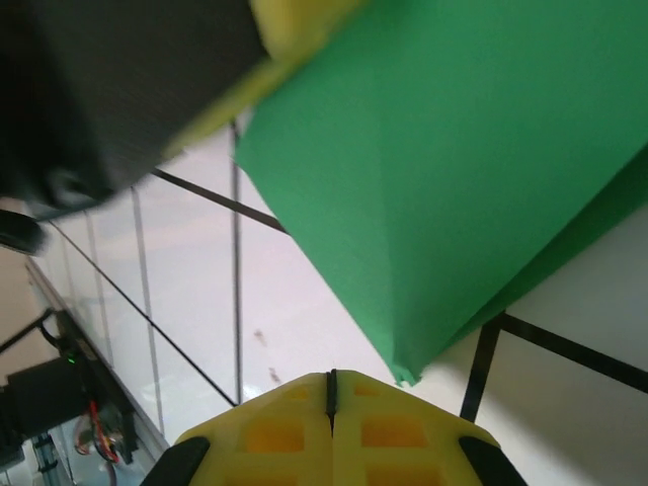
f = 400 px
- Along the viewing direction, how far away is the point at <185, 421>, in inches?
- Seen from the camera, the point at <185, 421> lies at a depth of 9.7 in.
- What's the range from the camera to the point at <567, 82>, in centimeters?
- From the viewpoint of this photo, the point at <567, 82> is 6.7 cm away.
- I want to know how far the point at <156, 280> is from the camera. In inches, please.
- The point at <156, 280> sits 8.9 in from the camera.
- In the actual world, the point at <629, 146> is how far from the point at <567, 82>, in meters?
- Going straight from the point at <629, 146> to the point at <567, 82> covers 0.015 m.
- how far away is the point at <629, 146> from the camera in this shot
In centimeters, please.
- The point at <629, 146> is at a depth of 6.3 cm.
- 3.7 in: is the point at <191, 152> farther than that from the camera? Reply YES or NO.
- YES
